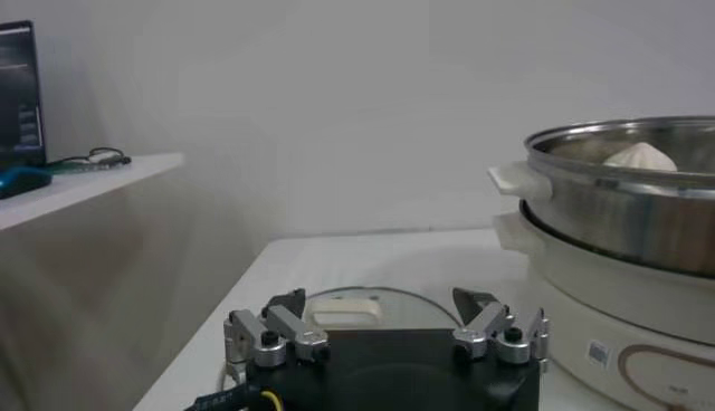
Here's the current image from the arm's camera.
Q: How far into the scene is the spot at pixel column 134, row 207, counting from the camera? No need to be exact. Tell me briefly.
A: The spot at pixel column 134, row 207 sits about 814 millimeters away.
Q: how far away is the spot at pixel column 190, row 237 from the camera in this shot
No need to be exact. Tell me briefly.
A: 821 millimeters.
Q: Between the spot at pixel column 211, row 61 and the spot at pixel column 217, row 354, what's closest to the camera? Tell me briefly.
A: The spot at pixel column 217, row 354 sits closer.
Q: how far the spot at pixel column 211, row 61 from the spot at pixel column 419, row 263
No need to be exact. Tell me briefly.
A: roughly 540 millimeters
